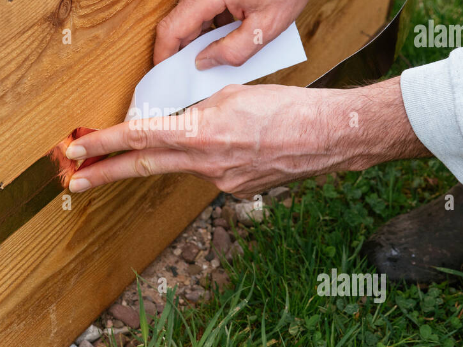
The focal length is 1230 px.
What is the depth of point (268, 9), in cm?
95.1
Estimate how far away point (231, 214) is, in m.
1.18
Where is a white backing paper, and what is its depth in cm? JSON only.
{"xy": [202, 84], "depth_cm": 95.9}
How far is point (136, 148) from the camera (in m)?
0.90
